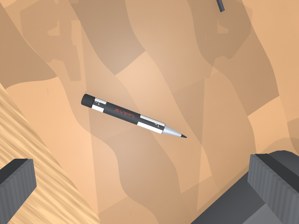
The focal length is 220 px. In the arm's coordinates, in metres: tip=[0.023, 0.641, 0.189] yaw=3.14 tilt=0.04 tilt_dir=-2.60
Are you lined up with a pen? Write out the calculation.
Pen: at (128, 116)
Spot straight below the gripper: (138, 116)
Gap right in the picture ≈ -0.010 m
Gap up in the picture ≈ 0.002 m
Picture right, in the arm's axes = (cos(yaw), sin(yaw)) = (cos(3.14), sin(3.14)) = (-1.000, 0.002)
Picture up, in the arm's axes = (-sin(yaw), cos(yaw)) = (-0.002, -1.000)
Move = gap right × picture right + gap up × picture up = -0.010 × (-1.000, 0.002) + 0.002 × (-0.002, -1.000) = (0.010, -0.002) m
Target = tip + move = (0.023, 0.641) + (0.010, -0.002) = (0.033, 0.639) m
Length of the move = √(0.010² + (-0.002)²) = 0.010 m
Lined up (within 0.02 m)? 0.010 < 0.02, so yes
